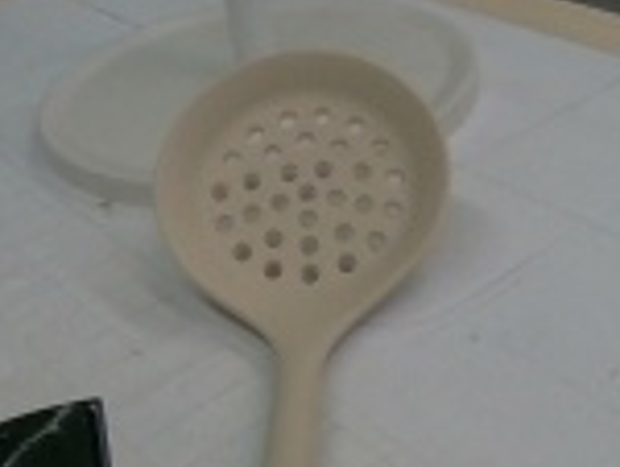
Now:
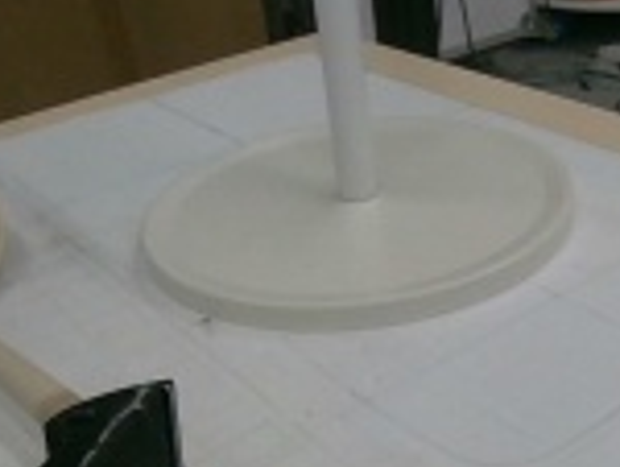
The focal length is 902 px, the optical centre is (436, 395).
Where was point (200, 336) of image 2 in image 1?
[99, 219]
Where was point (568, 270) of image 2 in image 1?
[471, 142]
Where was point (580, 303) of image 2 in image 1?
[481, 173]
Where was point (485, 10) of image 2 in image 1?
out of view
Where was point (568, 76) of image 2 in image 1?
out of view
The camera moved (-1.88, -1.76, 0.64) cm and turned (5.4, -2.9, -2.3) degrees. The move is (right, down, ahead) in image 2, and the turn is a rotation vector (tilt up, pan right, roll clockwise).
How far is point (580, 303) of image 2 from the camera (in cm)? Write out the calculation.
In image 1: (481, 173)
Lens distortion: small
Without the rotation = (481, 173) rotated by (-5.4, 2.9, 2.3) degrees = (533, 264)
Parallax in x = 533 - 580 = -47 px
Pixels from centre = 533 - 436 = 97 px
Depth = (focal length * move right - pixels from centre * move ahead) / parallax = (902 * (-1.88) - 97 * 0.64) / (-47) = (-1695.76 - 62.08) / (-47) = -1757.84 / (-47) = 37.4 cm
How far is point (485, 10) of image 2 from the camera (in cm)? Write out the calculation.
In image 1: out of view, so can't triangulate
Depth ≈ 239.6 cm
